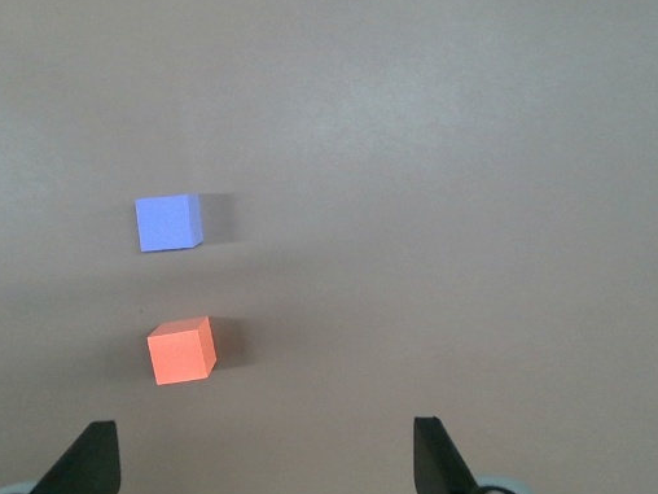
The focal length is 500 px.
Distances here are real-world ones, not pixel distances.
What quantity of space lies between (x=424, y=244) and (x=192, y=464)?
1.406 ft

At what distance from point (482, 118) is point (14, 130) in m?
0.58

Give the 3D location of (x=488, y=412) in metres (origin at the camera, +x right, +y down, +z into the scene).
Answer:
(0.210, 0.218, 0.671)

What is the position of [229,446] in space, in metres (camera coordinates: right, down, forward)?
(-0.134, 0.269, 0.668)

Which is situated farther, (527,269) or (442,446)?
(527,269)

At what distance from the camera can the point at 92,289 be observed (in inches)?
24.86

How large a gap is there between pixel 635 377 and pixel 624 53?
406 mm

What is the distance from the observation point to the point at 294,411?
0.66 metres

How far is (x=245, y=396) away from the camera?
659mm

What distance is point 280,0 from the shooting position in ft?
1.93

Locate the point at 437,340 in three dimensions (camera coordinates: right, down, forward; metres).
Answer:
(0.138, 0.120, 0.655)

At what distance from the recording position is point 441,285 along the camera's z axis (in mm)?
645

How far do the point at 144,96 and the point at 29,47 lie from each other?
0.15 m

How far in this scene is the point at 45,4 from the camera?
1.900ft

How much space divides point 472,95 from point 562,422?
0.44 meters

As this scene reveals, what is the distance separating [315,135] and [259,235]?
0.14 meters

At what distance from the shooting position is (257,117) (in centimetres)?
60.7

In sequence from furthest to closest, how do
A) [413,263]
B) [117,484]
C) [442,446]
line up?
[413,263] > [117,484] > [442,446]

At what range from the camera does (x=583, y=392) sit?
0.67 meters

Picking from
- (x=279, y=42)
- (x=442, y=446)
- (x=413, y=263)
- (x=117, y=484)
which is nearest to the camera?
(x=442, y=446)

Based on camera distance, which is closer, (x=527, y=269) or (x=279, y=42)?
(x=279, y=42)

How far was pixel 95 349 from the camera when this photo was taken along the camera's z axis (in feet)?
2.11
